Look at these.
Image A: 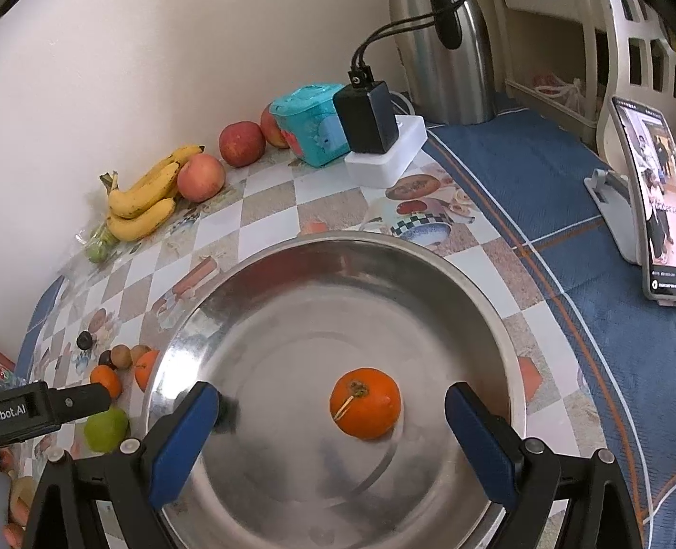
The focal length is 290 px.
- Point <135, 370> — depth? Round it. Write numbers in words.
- nineteen centimetres
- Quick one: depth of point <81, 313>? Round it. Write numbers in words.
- thirty-five centimetres
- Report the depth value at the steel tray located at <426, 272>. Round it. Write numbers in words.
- seventeen centimetres
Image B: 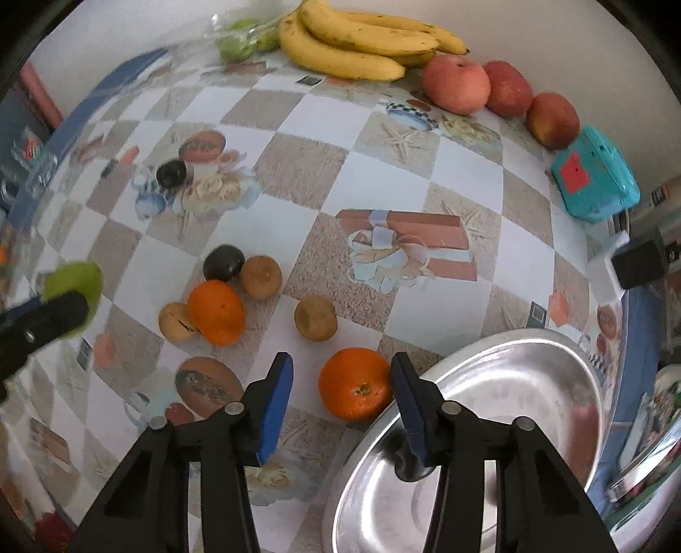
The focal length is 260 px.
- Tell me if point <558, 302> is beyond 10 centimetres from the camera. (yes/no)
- yes
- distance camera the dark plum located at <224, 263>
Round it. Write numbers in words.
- fourteen centimetres
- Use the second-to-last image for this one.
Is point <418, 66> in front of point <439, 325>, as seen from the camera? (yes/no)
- no
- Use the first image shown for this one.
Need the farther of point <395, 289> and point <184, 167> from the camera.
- point <184, 167>
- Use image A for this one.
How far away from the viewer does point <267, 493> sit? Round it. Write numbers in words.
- fourteen centimetres
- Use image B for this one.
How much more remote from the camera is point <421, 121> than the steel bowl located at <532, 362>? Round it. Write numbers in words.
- six centimetres
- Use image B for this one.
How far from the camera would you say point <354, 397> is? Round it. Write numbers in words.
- twelve centimetres
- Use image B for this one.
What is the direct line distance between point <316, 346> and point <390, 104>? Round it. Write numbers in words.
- twenty-three centimetres
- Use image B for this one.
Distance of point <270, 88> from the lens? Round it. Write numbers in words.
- twenty centimetres
